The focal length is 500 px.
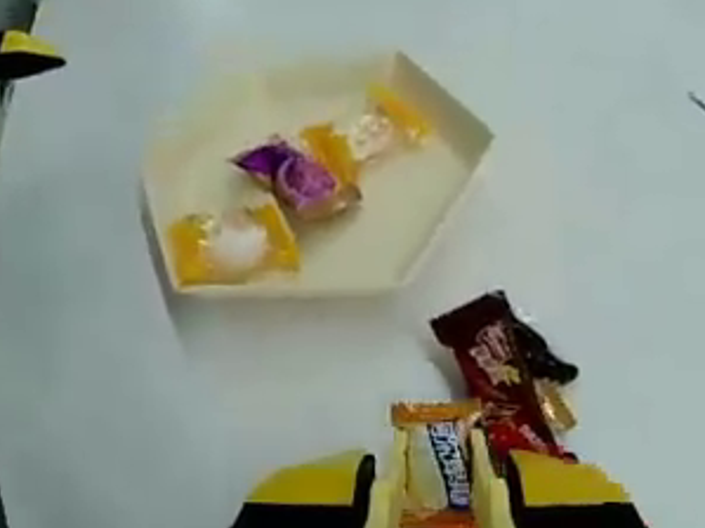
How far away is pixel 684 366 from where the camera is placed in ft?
0.70

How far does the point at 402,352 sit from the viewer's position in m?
0.24

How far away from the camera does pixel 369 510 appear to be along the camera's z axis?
0.08 m

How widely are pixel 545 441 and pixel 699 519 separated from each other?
0.09 m

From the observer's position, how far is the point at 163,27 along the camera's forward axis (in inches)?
19.00

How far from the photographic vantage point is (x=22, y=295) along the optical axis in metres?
0.29

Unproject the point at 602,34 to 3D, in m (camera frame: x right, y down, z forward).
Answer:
(0.231, -0.222, 0.395)

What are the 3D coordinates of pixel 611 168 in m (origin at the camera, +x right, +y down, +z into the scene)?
(0.171, -0.064, 0.295)

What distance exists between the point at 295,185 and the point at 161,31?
1.111 ft

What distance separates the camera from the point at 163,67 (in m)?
0.43

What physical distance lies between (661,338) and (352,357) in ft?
0.53

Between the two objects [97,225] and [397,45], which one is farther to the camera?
[397,45]

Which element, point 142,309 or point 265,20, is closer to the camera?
point 142,309

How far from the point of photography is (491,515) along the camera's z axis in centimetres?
8.0

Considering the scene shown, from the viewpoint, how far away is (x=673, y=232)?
26.1 centimetres

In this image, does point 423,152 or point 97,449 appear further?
point 423,152

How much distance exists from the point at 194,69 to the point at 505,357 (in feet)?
1.21
